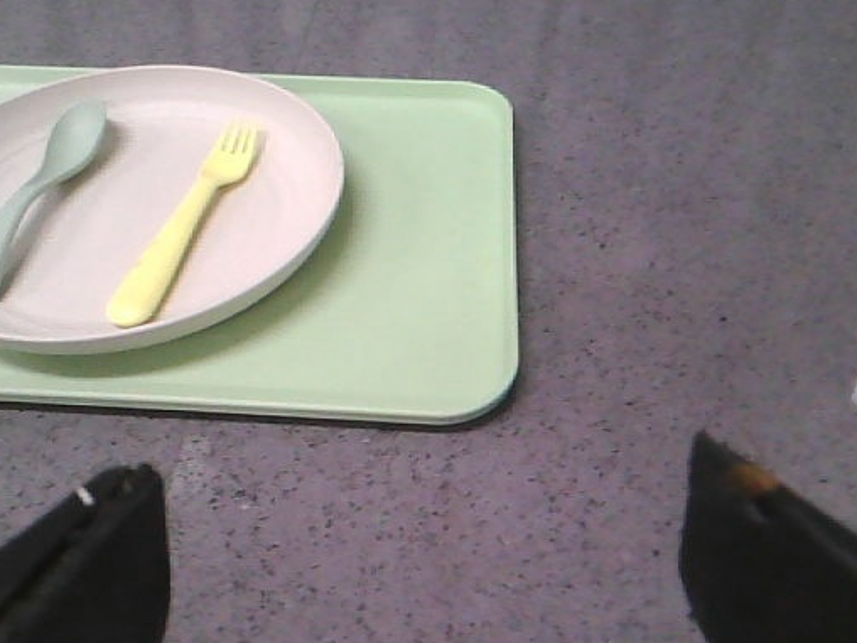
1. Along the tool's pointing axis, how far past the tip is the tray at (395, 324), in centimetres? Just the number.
25.5
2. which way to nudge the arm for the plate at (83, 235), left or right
left
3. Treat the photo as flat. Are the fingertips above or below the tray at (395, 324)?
Below
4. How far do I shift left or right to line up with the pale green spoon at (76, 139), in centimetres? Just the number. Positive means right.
-19.2
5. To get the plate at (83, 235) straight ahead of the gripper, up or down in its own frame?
down
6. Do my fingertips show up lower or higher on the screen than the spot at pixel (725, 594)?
Higher
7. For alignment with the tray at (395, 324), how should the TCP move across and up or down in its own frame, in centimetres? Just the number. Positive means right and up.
(-0.8, -7.7)
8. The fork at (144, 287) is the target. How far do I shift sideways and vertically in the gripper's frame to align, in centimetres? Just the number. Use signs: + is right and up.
(-12.7, -6.4)
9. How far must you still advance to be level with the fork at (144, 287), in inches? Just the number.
10.6
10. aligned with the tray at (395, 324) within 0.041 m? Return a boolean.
False
